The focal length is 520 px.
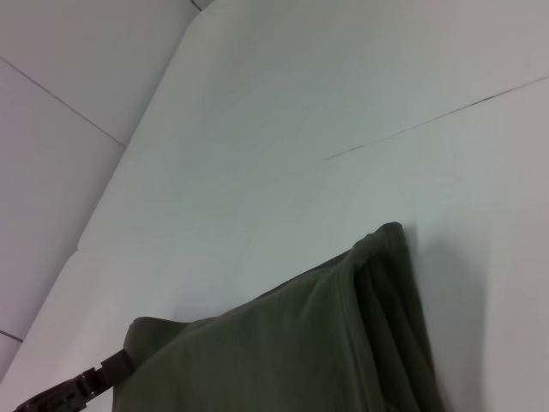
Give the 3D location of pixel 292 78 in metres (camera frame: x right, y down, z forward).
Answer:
(0.015, -0.154, 0.616)

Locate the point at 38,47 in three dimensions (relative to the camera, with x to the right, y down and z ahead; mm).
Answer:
(-414, -276, 902)

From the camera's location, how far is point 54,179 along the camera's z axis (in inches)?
35.04

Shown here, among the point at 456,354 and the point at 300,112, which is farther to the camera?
the point at 300,112

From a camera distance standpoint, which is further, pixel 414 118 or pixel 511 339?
pixel 414 118

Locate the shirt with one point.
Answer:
(326,344)

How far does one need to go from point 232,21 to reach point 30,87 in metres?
0.362

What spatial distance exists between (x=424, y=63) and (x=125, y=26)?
77.1 cm

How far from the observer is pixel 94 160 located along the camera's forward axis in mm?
950

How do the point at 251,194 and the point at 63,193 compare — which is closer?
the point at 251,194

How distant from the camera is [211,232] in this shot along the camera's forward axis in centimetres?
54.1

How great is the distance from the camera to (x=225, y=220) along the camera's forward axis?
536 millimetres

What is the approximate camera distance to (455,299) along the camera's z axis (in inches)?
11.49

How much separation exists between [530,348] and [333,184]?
21.7 cm

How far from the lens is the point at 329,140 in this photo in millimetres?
479

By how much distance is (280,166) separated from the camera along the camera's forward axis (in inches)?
20.43

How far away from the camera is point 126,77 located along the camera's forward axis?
1.025m

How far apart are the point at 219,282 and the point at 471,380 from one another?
0.261 meters
